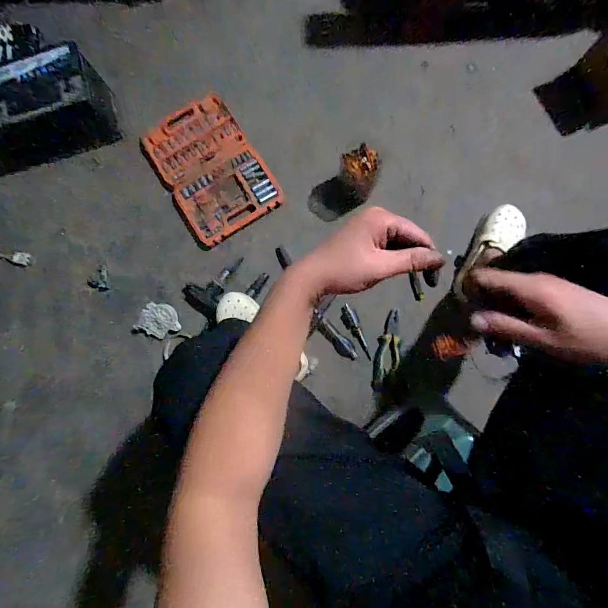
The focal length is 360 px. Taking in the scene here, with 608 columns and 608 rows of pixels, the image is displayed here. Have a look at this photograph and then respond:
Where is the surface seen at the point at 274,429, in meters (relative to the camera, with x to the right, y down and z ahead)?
(-0.027, 0.114, 0.333)

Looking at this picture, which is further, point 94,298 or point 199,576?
point 94,298

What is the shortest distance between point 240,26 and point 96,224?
0.651 m

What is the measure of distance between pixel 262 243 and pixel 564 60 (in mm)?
879

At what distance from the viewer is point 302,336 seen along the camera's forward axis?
0.337 m

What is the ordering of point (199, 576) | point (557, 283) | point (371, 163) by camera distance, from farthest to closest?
point (371, 163), point (557, 283), point (199, 576)

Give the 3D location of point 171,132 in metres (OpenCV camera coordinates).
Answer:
(-0.365, -0.473, 0.990)

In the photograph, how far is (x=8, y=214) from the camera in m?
0.974

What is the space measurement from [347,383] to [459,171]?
0.633 metres

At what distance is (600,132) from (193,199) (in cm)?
104.0

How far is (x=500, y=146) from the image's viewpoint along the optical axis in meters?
0.967

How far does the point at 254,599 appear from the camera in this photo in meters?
0.265

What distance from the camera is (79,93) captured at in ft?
2.882

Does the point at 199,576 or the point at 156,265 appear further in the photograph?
the point at 156,265

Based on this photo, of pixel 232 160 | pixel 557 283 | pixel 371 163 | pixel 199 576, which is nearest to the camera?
pixel 199 576

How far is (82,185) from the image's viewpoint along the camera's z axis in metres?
0.977

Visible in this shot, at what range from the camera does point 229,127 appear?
3.196ft

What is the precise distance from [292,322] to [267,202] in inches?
27.20

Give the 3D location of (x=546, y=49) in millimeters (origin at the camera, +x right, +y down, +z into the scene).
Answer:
(603, -633, 896)

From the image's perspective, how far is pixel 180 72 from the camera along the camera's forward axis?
3.278 ft

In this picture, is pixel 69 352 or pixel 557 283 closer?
pixel 557 283

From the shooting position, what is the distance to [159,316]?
0.914 metres
